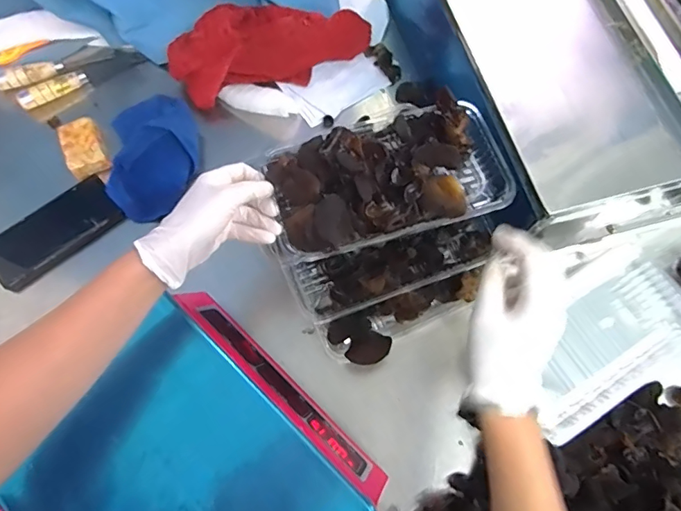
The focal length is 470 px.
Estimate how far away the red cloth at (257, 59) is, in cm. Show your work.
Endpoints: (168, 71), (367, 21)
Actual span ≈ 28.7 cm
Apparent span = √((367 − 168)² + (71 − 21)²) = 205 px
Distance = focal length × actual span ÷ apparent span = 470 × 28.7 ÷ 205 = 65.8 cm
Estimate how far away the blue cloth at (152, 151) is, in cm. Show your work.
Endpoints: (154, 95), (154, 221)
Actual span ≈ 16.9 cm
Apparent span = 221 − 95 = 126 px
Distance = focal length × actual span ÷ apparent span = 470 × 16.9 ÷ 126 = 63.0 cm
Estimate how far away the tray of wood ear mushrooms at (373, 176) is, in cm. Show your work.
Endpoints: (269, 249), (511, 174)
Actual span ≈ 25.3 cm
Apparent span = √((511 − 269)² + (249 − 174)²) = 253 px
Distance = focal length × actual span ÷ apparent span = 470 × 25.3 ÷ 253 = 47.0 cm
